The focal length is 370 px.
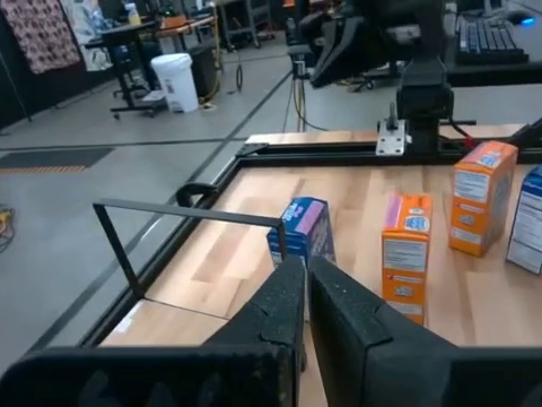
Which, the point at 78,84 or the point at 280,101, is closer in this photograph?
the point at 280,101

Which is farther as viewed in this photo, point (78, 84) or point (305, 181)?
point (78, 84)

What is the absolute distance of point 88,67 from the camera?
18.087 feet

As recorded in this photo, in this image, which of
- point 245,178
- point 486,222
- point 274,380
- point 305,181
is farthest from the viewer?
point 245,178

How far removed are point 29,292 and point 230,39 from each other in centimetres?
509.4

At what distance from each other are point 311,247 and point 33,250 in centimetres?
245.2

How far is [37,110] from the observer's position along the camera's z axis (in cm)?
502.7

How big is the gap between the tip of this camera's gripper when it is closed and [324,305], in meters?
0.029

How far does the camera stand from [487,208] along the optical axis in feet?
1.376

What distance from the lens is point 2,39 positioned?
177.22 inches

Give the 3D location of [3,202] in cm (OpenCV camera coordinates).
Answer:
(-216.6, -0.4, 294.3)

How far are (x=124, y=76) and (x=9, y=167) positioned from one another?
1.911 meters

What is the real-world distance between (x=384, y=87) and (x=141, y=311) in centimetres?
399.5

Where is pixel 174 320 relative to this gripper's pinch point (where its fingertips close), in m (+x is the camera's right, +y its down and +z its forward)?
(-0.113, 0.105, 0.279)

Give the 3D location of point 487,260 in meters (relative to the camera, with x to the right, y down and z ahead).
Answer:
(0.266, 0.070, 0.446)

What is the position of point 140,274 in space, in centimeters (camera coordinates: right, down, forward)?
(-18.1, 9.8, 50.6)

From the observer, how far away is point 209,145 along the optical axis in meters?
3.292

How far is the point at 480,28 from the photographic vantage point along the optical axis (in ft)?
3.716

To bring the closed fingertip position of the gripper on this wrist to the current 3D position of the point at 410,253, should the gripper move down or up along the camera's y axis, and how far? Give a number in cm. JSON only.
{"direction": "down", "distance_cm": 2.6}

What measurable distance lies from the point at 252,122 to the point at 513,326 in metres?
3.420

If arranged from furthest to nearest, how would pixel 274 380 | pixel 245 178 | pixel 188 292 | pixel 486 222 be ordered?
pixel 245 178 > pixel 188 292 > pixel 486 222 > pixel 274 380

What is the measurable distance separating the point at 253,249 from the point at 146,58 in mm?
4604

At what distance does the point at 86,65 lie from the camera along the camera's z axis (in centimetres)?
549.8

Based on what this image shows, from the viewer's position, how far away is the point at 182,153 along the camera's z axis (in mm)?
3232

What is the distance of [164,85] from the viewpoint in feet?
13.754

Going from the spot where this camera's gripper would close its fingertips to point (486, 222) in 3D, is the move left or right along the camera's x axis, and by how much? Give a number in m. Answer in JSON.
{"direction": "right", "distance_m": 0.243}

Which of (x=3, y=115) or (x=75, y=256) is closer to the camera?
(x=75, y=256)
